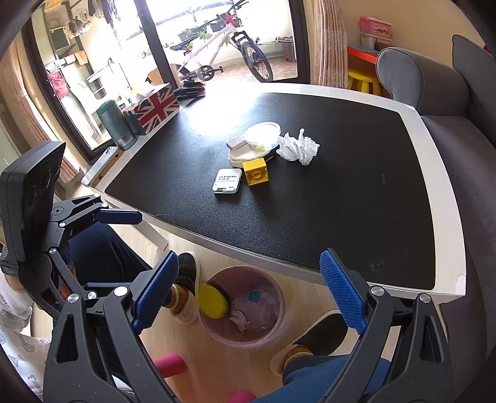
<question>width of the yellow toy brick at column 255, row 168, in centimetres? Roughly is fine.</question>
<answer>3 cm</answer>
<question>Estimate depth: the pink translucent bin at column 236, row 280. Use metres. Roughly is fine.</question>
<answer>0.52 m</answer>
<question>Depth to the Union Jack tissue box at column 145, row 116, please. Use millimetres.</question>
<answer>457 mm</answer>
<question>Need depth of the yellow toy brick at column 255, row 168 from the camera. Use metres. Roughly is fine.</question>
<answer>0.26 m</answer>
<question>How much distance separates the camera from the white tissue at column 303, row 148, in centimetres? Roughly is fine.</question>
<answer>27 cm</answer>
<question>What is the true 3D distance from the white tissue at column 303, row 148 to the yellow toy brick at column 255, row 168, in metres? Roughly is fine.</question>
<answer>0.08 m</answer>
